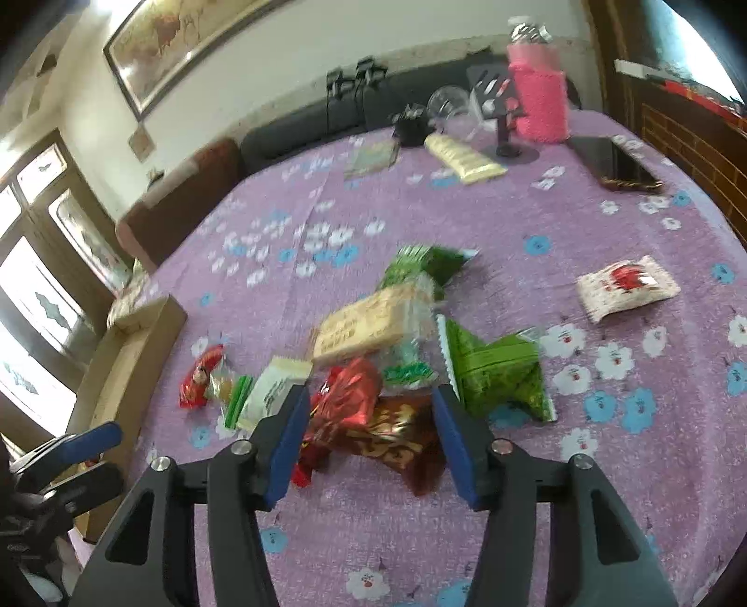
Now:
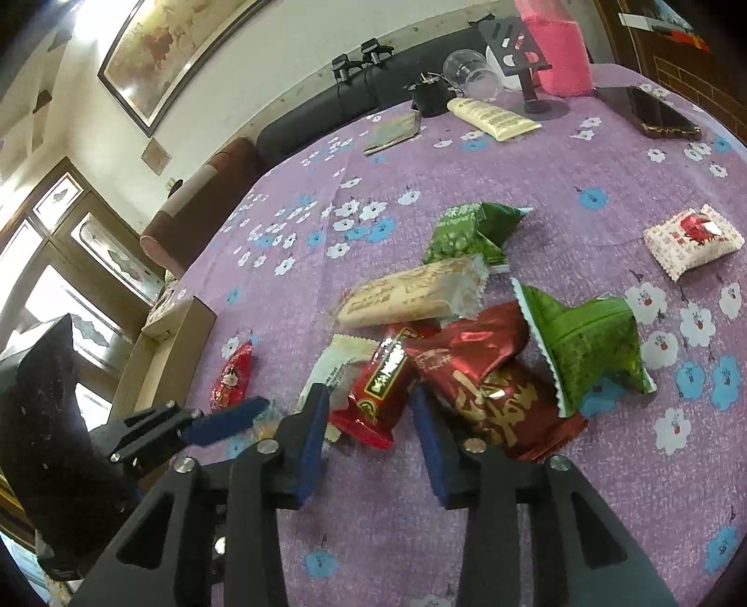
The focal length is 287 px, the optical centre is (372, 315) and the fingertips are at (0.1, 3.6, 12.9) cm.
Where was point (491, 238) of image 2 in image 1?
[435, 277]
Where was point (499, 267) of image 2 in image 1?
[439, 303]
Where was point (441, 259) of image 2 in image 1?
[391, 290]
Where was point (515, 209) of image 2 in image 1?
[461, 253]
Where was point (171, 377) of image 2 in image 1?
[143, 369]
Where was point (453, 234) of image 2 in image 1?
[403, 271]
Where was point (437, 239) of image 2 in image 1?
[390, 273]
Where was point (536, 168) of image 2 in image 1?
[492, 213]
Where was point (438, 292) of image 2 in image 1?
[392, 325]
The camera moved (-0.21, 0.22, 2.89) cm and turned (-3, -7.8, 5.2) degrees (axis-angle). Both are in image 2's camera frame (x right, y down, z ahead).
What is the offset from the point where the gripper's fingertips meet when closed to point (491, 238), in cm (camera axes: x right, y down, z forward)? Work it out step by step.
Same point in image 1: (435, 277)
Lens distortion: too large to triangulate
Depth ≈ 13.7 cm
Right of the camera ≈ 6.2 cm
Down from the camera ≈ -4.0 cm
From the fingertips = (right, down, depth) - fingertips = (6.2, -4.0, 13.7) - (0.1, 3.6, 12.9) = (6.1, -7.6, 0.8) cm
If I closed now, would that point be between the fingertips? no
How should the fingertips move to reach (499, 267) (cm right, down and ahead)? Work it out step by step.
Same point in image 1: (439, 303)
Lens distortion: too large to triangulate
Depth ≈ 13.1 cm
Right of the camera ≈ 6.3 cm
Down from the camera ≈ -2.4 cm
From the fingertips = (right, down, depth) - fingertips = (6.3, -2.4, 13.1) - (0.1, 3.6, 12.9) = (6.2, -6.0, 0.2) cm
If I closed now, would that point be between the fingertips? no
